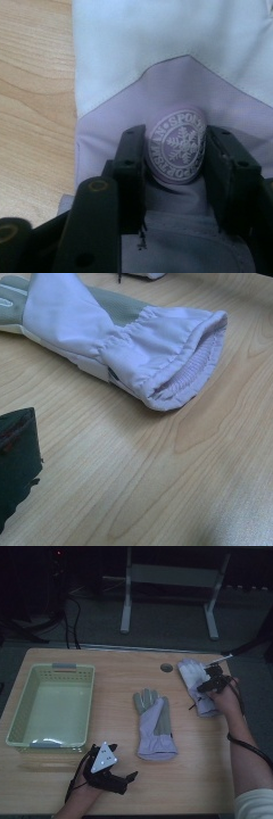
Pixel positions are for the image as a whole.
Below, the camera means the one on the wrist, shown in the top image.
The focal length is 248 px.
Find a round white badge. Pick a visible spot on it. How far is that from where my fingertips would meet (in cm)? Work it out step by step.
Where the fingertips would meet: pixel (170, 150), depth ≈ 11.2 cm
Round white badge: pixel (177, 143), depth ≈ 9.2 cm
Ahead = object depth − fingertip depth = 9.2 − 11.2 = -2.0 cm
Right of the fingertips ≈ 0.1 cm
Down from the fingertips ≈ -0.4 cm
Distance = √(ahead² + right² + down²) = √((-2.0)² + 0.1² + (-0.4)²) = 2.0 cm
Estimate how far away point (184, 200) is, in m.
0.09
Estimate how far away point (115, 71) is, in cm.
9.6
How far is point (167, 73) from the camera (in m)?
0.10
